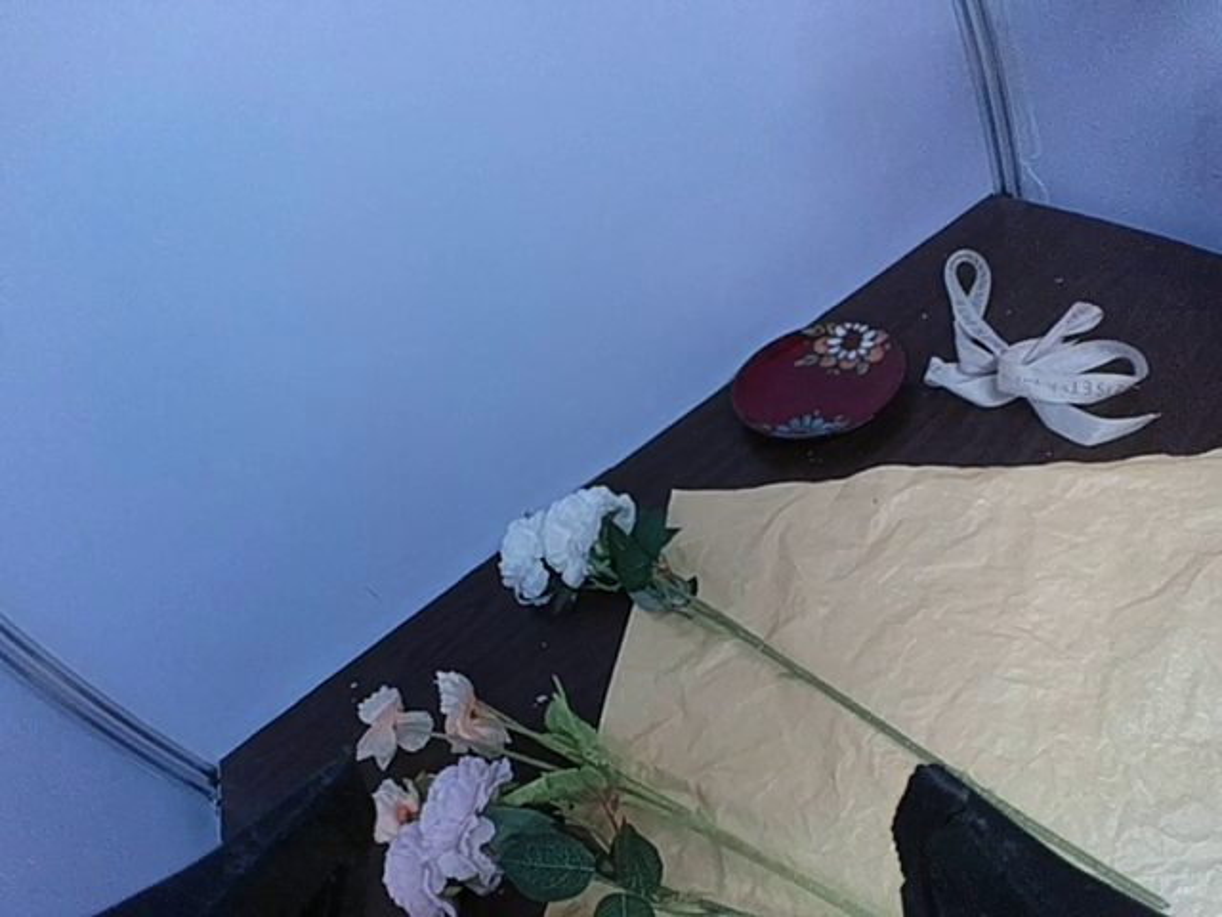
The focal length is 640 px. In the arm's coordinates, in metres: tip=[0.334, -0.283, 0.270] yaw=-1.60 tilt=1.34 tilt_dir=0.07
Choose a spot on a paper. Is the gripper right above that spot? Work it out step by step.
Paper: at (1024, 616)
Where the gripper would land: below the image
Gap right in the image ≈ 0.141 m
Gap up in the image ≈ 0.159 m
Image right, in the arm's axes = (cos(yaw), sin(yaw)) = (cos(-1.60), sin(-1.60)) = (-0.029, -1.000)
Image up, in the arm's axes = (-sin(yaw), cos(yaw)) = (1.000, -0.029)
Move = gap right × image right + gap up × image up = 0.141 × (-0.029, -1.000) + 0.159 × (1.000, -0.029) = (0.155, -0.146) m
Target = tip + move = (0.334, -0.283) + (0.155, -0.146) = (0.489, -0.429) m
Length of the move = √(0.155² + (-0.146)²) = 0.213 m
Lined up (within 0.02 m)? 0.213 ≥ 0.02, so no
